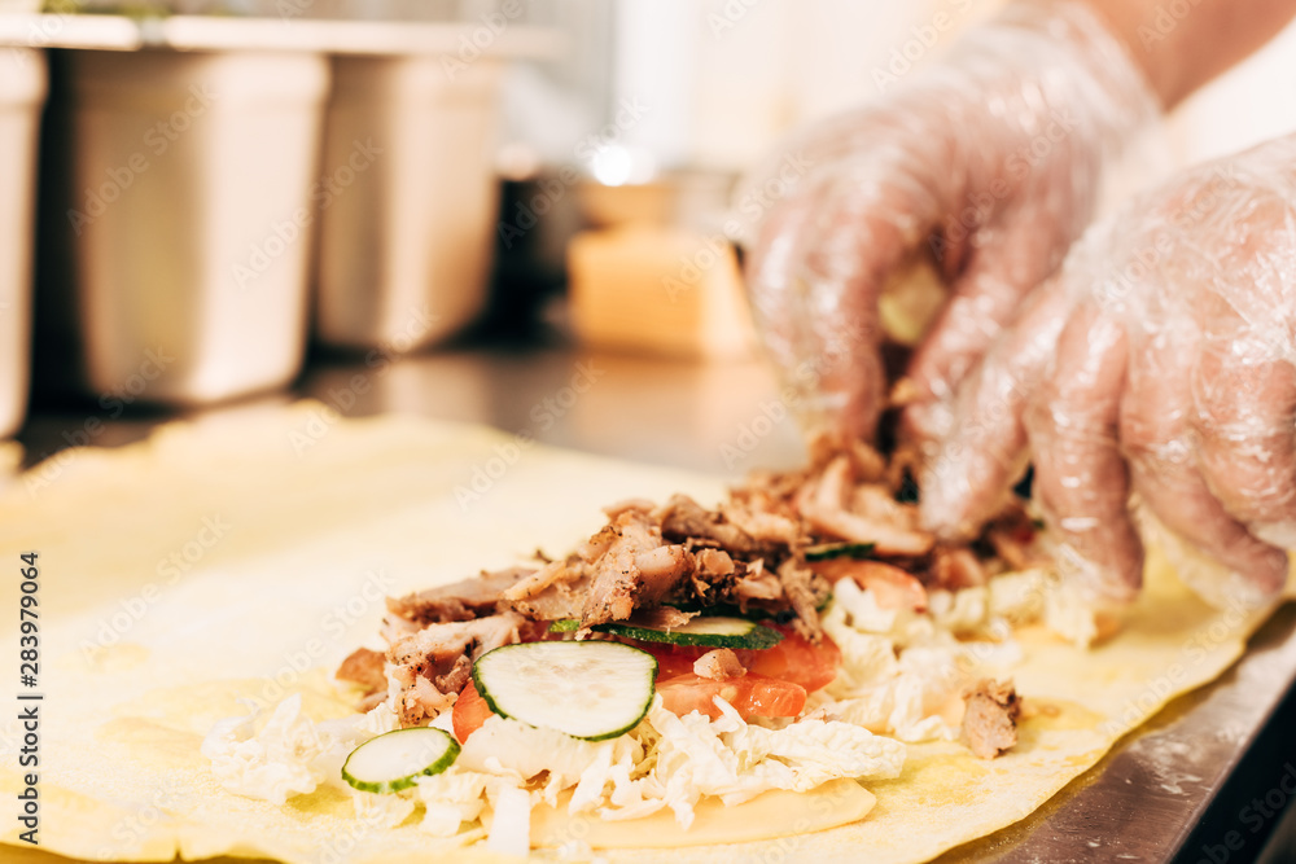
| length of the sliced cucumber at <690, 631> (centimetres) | 4.9 |
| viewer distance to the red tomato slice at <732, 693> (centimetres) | 37.7 |
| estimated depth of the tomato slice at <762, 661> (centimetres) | 39.6 |
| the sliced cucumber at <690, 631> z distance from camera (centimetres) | 38.1 |
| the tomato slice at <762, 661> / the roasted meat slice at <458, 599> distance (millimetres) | 69 |
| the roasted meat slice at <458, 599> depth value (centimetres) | 40.1 |
